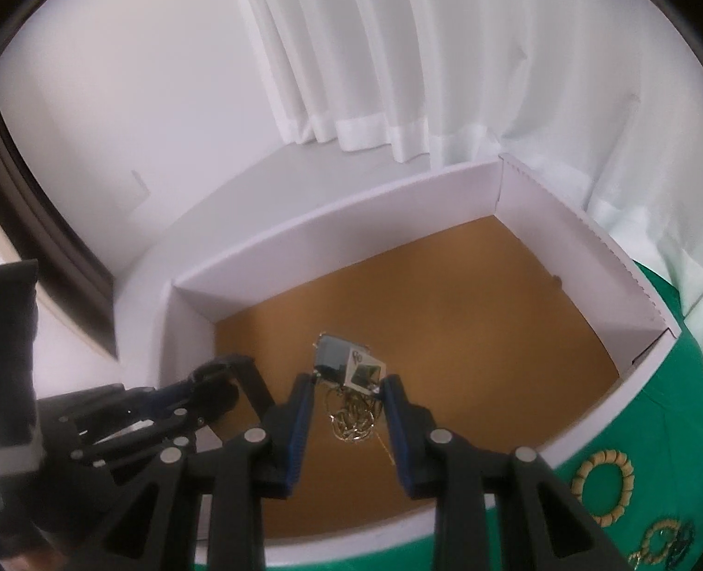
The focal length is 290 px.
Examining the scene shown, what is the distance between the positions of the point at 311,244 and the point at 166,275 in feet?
1.267

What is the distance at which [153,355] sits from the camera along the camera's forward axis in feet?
0.766

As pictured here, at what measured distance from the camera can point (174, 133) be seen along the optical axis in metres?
0.554

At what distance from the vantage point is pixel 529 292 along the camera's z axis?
0.295 m

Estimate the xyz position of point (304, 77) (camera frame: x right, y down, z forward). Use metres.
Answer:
(-0.114, -0.524, 0.564)

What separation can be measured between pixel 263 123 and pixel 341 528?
909 millimetres

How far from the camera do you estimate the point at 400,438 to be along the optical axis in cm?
7.8

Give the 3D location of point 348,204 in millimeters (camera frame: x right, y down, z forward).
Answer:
(-3, -91, 310)

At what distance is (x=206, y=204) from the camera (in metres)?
0.670

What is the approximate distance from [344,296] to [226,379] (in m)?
0.221

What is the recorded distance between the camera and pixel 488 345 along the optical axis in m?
0.269

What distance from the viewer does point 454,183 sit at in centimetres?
32.6

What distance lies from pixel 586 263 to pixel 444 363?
0.198 metres

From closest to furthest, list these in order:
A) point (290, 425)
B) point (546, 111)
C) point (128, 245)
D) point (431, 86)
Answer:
point (290, 425)
point (546, 111)
point (431, 86)
point (128, 245)

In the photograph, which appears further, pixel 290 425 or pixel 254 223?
pixel 254 223

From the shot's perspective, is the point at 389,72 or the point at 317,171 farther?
the point at 317,171

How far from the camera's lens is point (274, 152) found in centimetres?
78.0
